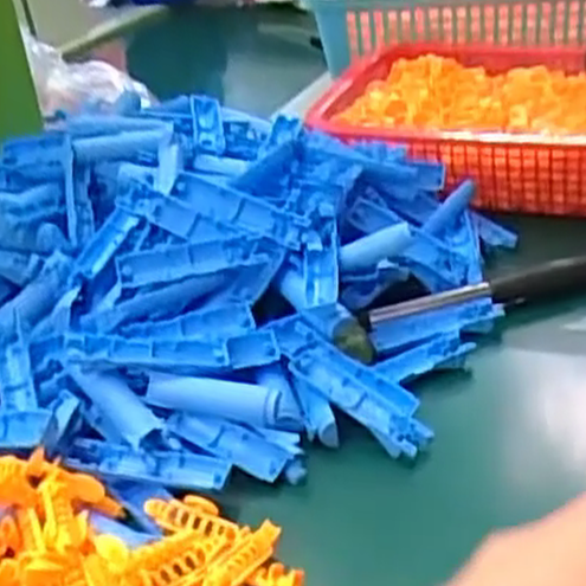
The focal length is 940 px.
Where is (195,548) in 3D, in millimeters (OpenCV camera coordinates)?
(-40, 105, 387)

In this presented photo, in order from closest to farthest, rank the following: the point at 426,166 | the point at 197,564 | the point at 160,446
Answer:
the point at 197,564, the point at 160,446, the point at 426,166

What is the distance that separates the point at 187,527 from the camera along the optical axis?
40.9 cm

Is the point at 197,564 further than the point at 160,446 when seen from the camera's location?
No

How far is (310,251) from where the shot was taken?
511 mm

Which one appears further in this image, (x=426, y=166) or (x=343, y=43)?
(x=343, y=43)

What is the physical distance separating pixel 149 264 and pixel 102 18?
96.2 cm

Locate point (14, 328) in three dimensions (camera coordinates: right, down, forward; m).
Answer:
(-0.143, 0.018, 0.492)

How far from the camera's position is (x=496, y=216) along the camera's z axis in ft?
2.188

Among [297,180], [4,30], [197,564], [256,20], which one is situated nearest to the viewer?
[197,564]

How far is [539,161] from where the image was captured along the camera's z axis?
2.060ft

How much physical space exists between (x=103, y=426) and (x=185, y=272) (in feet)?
0.296

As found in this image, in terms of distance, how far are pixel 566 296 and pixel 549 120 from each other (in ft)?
0.627

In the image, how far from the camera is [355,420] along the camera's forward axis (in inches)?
18.18

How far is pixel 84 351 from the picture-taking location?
0.459 meters

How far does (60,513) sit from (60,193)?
243mm

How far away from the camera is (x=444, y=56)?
77.8cm

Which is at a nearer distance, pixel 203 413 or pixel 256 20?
pixel 203 413

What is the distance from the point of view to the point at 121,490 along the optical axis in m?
0.435

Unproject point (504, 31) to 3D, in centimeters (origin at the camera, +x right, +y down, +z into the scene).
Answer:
(19.6, -24.2, 85.8)

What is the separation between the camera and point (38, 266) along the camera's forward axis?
1.663 feet

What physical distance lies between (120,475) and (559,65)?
1.794 feet

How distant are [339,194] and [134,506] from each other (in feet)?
0.694
